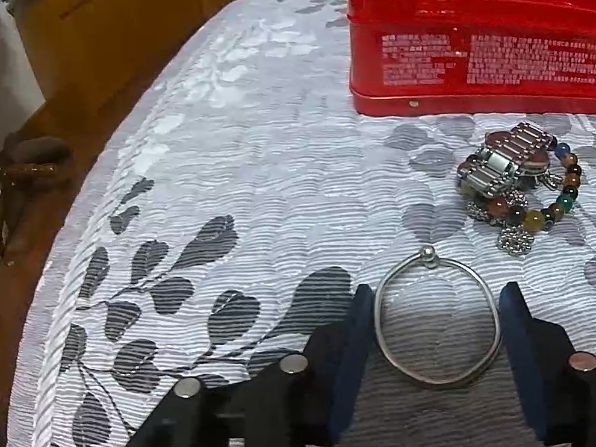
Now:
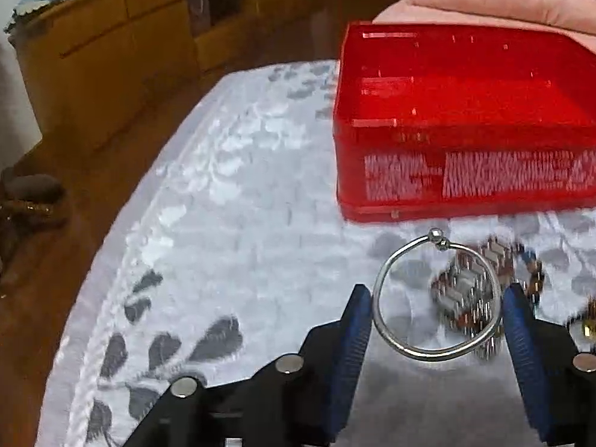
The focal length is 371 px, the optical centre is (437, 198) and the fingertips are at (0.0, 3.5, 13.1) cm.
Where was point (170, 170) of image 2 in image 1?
[169, 84]
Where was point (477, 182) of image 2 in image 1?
[504, 69]
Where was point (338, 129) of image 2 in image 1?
[353, 9]
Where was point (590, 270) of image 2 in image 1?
out of view
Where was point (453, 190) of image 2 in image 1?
[479, 76]
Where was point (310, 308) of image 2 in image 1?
[316, 200]
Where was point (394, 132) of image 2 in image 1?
[416, 5]
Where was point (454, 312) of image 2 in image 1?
[486, 193]
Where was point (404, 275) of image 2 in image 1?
[425, 164]
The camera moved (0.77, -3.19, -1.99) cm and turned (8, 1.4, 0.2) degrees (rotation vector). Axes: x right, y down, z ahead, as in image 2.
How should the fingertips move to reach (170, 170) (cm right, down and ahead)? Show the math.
Match in image 1: (169, 84)
Lens distortion: too large to triangulate
Estimated depth ≈ 24.2 cm
Right of the camera ≈ -21.6 cm
Down from the camera ≈ -2.3 cm
From the fingertips = (right, down, depth) - fingertips = (-21.6, -2.3, 24.2) - (0.0, 3.5, 13.1) = (-21.6, -5.8, 11.1) cm
Between the fingers? no
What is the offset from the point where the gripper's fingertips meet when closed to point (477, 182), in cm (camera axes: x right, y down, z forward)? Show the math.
Match in image 1: (504, 69)
Lens distortion: too large to triangulate
Estimated depth ≈ 21.2 cm
Right of the camera = (x - centre x) × depth / focal length = (477 - 437) × 21.2 / 371 = 2.3 cm
Down from the camera = (y - centre y) × depth / focal length = (182 - 198) × 21.2 / 371 = -0.9 cm
From the fingertips = (right, down, depth) - fingertips = (2.3, -0.9, 21.2) - (0.0, 3.5, 13.1) = (2.3, -4.4, 8.1) cm
Between the fingers? no
